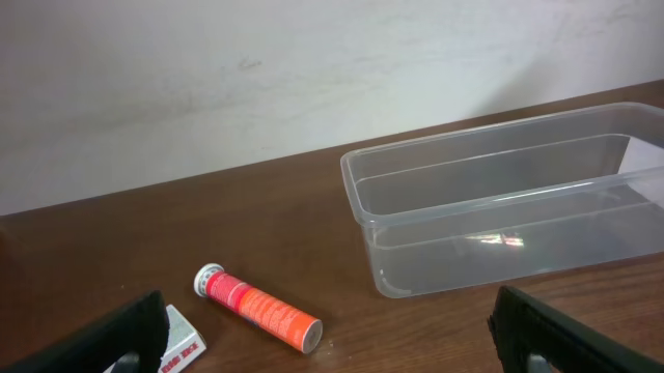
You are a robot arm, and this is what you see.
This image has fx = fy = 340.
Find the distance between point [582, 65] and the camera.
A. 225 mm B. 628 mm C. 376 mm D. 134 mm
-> B. 628 mm
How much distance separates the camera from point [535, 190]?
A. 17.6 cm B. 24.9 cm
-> B. 24.9 cm
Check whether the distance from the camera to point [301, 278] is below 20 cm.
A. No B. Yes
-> A. No
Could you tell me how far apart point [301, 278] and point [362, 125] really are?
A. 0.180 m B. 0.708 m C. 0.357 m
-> C. 0.357 m
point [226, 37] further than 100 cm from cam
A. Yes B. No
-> B. No
